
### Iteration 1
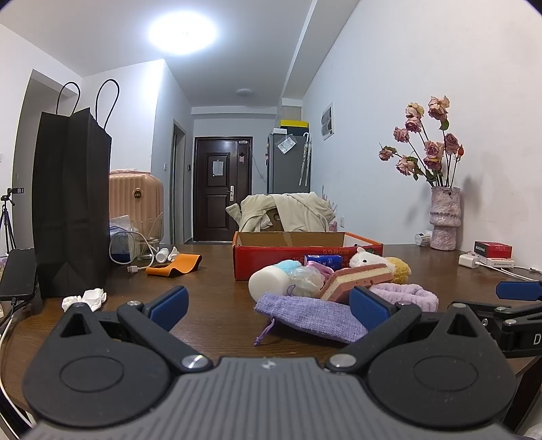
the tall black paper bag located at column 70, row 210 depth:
12.9 inches
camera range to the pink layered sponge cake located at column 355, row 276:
13.1 inches

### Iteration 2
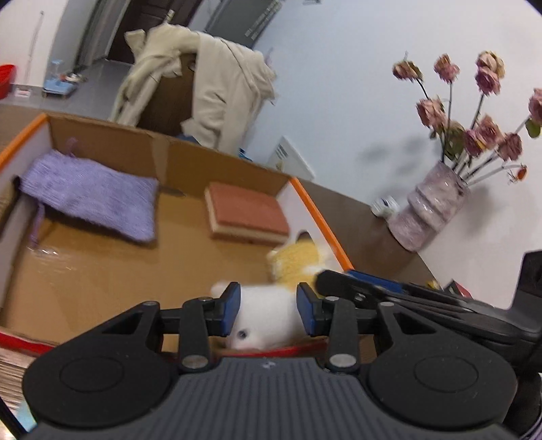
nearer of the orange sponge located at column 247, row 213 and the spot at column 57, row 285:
the spot at column 57, row 285

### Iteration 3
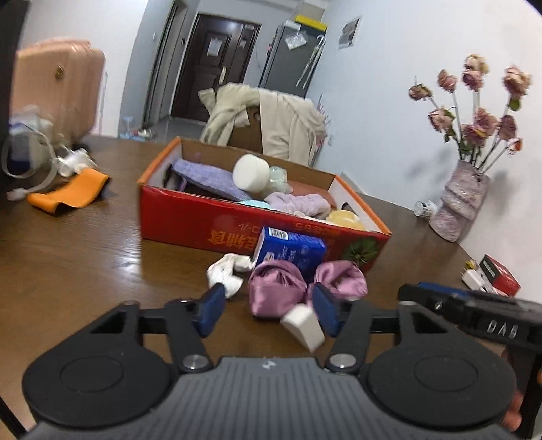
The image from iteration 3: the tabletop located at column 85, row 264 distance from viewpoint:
8.4 inches
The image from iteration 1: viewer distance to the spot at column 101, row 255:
17.2 inches

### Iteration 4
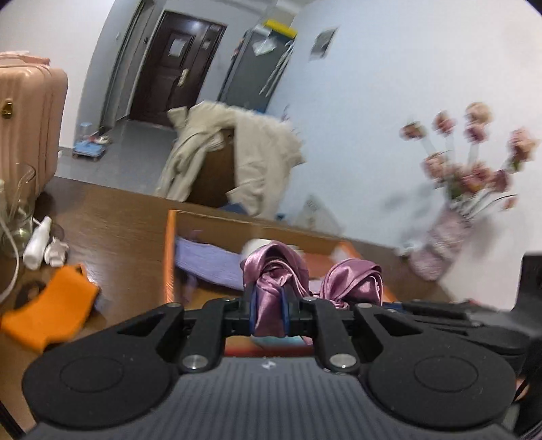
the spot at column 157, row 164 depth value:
100.5 inches
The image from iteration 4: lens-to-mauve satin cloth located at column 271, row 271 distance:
5.9 inches
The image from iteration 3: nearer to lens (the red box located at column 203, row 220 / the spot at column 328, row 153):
the red box located at column 203, row 220

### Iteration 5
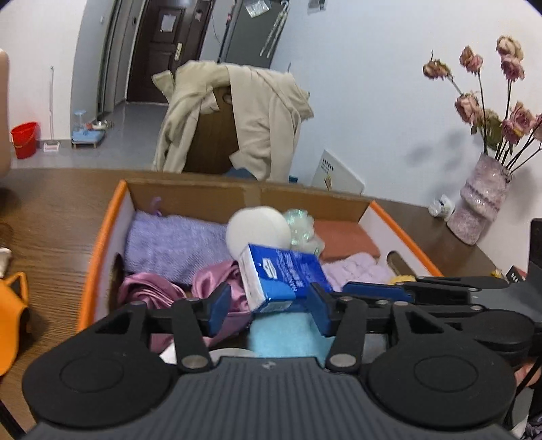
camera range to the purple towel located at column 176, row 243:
8.9 inches
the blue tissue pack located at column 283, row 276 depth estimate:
7.6 inches
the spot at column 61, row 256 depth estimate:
8.0 inches
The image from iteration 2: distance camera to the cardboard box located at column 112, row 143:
8.8 inches
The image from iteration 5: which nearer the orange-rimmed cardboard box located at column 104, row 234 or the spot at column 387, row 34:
the orange-rimmed cardboard box located at column 104, row 234
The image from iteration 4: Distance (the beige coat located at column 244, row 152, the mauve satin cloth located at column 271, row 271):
36.4 inches
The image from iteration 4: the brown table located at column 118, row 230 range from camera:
14.3 inches
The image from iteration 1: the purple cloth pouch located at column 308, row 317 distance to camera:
10.9 inches
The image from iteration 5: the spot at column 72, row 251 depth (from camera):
8.5 inches
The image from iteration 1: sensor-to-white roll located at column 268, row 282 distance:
14.7 inches
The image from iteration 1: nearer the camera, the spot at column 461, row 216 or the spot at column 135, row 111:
the spot at column 461, row 216
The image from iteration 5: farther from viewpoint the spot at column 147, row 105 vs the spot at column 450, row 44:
the spot at column 147, row 105
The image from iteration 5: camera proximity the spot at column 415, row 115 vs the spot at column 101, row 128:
the spot at column 415, row 115
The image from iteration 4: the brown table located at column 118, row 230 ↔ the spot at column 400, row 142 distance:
44.0 inches
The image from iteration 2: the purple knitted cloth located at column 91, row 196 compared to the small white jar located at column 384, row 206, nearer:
the purple knitted cloth
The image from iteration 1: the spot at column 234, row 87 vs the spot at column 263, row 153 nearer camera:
the spot at column 234, row 87
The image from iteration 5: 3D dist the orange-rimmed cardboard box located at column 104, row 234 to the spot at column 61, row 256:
4.4 inches
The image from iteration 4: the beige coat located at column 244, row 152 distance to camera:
39.7 inches
